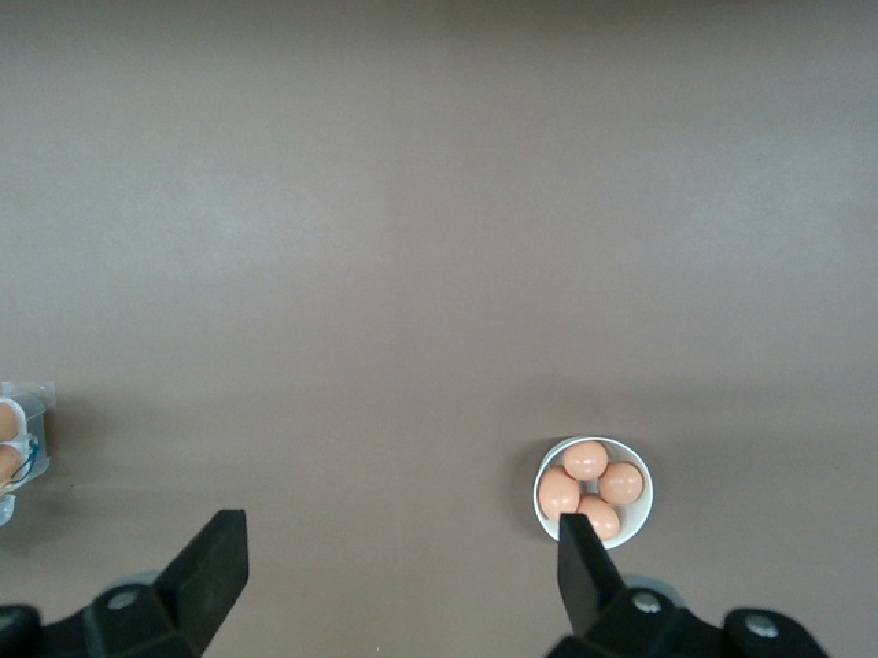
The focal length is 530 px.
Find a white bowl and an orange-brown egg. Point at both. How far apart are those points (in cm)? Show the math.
White bowl: pixel (633, 514), depth ≈ 52.5 cm
Orange-brown egg: pixel (601, 514), depth ≈ 50.9 cm
Difference in the image plane ≈ 3.7 cm
Depth difference = 52.5 - 50.9 = 1.6 cm
Straight-line distance = sqrt(difference in the image plane^2 + depth difference^2) = sqrt(3.7^2 + 1.6^2) = 4.0 cm
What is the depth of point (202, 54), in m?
0.533
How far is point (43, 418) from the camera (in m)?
0.574
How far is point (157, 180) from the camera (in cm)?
54.6
